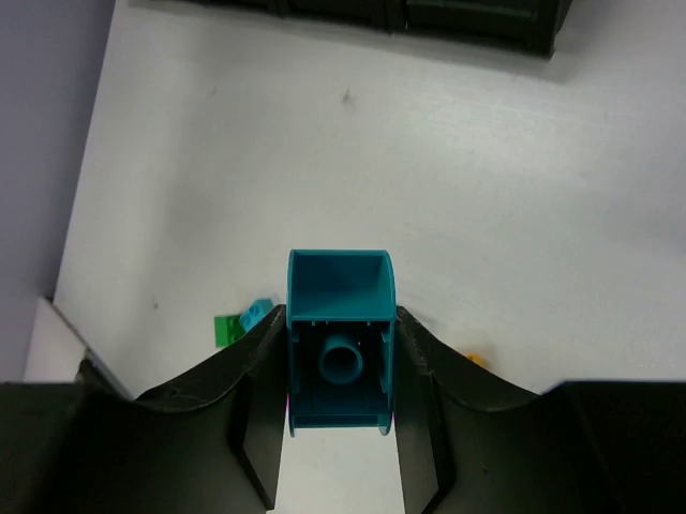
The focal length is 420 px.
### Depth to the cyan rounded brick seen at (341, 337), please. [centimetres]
Around 13.0 centimetres

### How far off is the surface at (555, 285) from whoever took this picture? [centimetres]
Around 27.3 centimetres

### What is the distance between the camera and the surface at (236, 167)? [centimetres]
Around 45.4 centimetres

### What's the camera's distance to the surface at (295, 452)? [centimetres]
Around 39.7 centimetres

